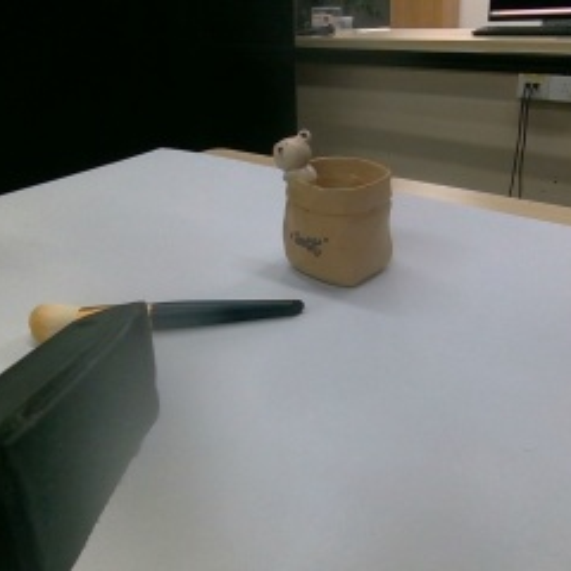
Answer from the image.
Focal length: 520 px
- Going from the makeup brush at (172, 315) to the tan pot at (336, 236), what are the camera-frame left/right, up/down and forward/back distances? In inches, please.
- 4.1 inches right, 2.1 inches up and 1.1 inches forward
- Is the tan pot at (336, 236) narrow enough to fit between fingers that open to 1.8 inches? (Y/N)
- N
